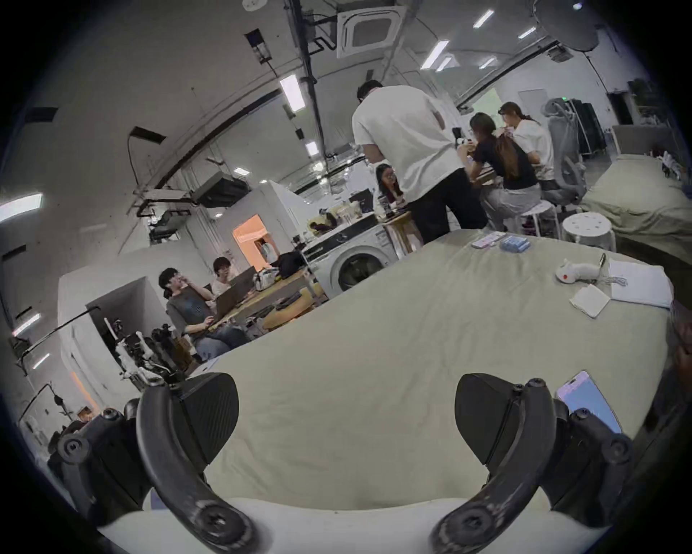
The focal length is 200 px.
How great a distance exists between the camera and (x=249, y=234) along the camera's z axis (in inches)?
236.48

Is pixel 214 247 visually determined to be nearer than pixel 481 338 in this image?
No

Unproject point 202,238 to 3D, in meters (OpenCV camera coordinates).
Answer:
(-4.392, -1.174, 5.238)

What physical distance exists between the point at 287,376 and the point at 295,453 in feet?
1.015

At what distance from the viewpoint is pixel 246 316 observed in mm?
1499

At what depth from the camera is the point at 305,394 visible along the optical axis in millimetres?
498

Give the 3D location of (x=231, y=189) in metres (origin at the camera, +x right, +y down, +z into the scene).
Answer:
(-3.207, -2.451, 4.826)

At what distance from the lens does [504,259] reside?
0.561 meters

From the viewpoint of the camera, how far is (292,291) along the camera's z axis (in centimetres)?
149.9

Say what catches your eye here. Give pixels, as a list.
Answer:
- phone [589,401]
- small white toy [572,272]
- flat white sheaf [637,284]

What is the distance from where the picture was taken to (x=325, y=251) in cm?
141.1

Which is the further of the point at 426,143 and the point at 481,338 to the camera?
the point at 426,143

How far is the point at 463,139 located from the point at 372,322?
14.120 ft

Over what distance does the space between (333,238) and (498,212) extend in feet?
4.109

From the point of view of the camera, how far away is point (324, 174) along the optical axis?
291.03 inches

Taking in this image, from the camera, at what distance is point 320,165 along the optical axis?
23.920 ft

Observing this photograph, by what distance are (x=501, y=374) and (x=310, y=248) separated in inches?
51.63

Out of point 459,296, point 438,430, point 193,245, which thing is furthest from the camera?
point 193,245
